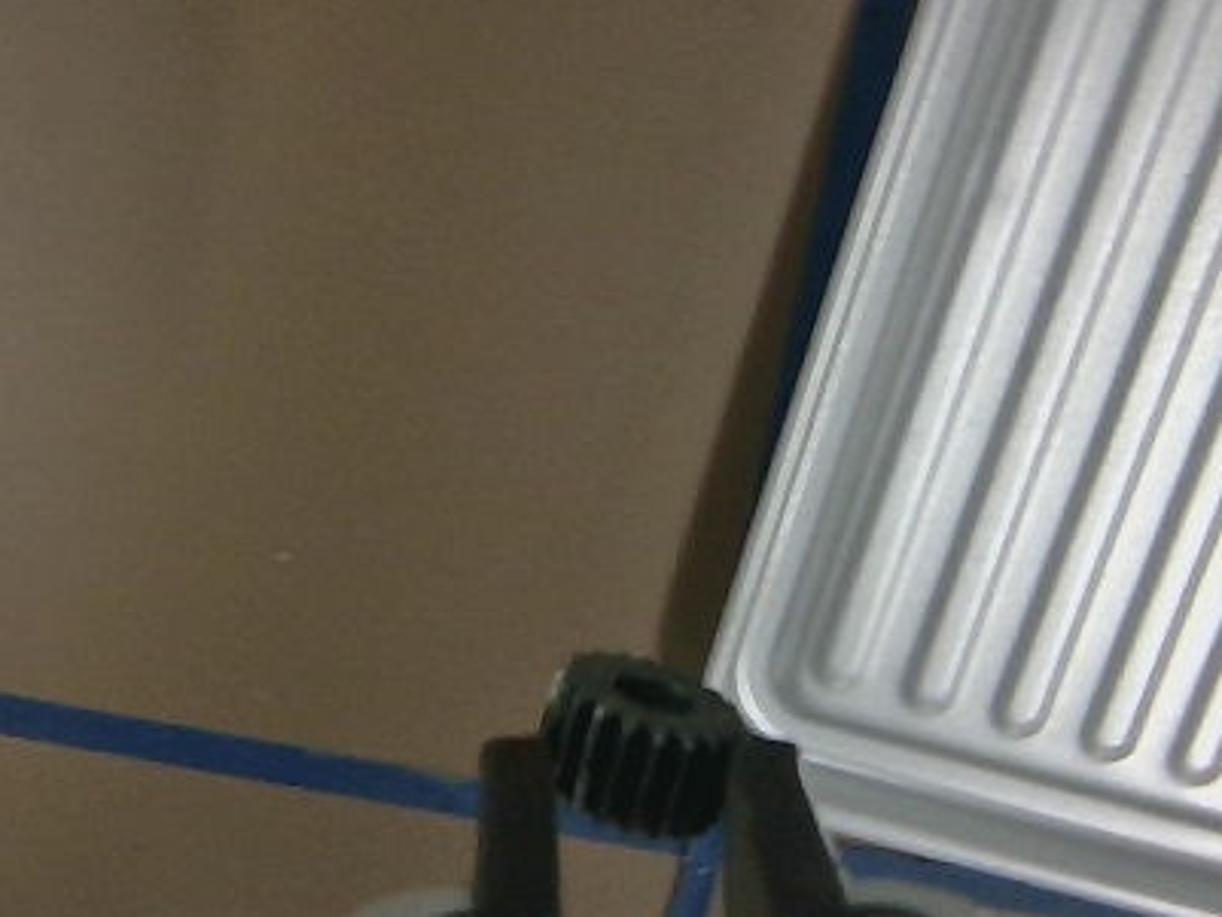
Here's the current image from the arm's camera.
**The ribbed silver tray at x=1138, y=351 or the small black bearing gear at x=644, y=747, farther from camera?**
The ribbed silver tray

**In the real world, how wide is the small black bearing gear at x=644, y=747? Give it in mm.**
20 millimetres

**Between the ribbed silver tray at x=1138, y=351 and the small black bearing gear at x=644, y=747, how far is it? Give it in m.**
0.176 metres

